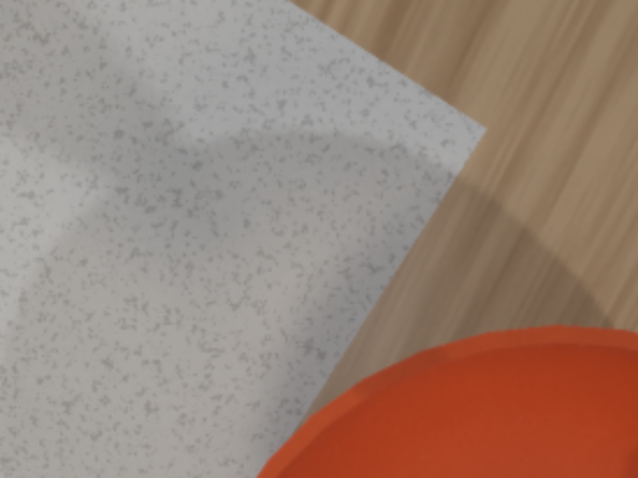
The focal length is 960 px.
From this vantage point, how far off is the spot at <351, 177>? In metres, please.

0.207 metres

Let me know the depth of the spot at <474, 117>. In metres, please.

0.203 metres

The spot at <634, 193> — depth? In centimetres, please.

20.0 centimetres

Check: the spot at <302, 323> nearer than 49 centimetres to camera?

yes

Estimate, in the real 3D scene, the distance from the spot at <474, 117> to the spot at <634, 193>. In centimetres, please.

3.8 centimetres

